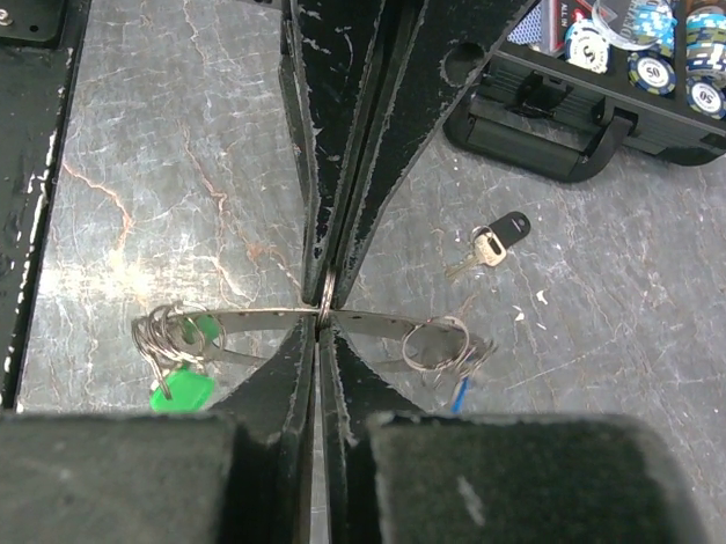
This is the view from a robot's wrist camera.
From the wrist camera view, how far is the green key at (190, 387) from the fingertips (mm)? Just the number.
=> 191
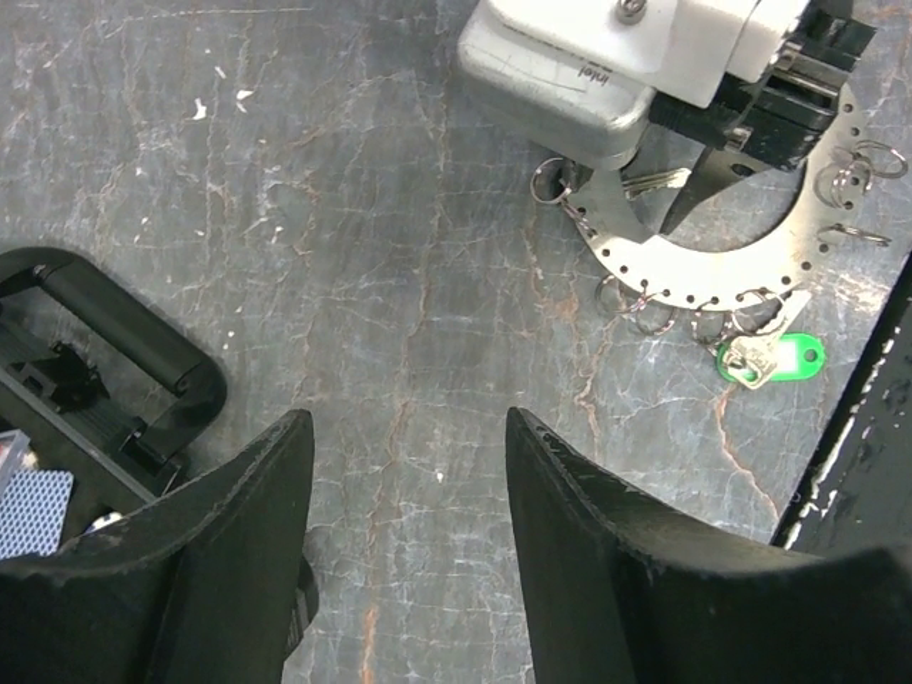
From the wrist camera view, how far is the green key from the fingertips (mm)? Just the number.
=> 234
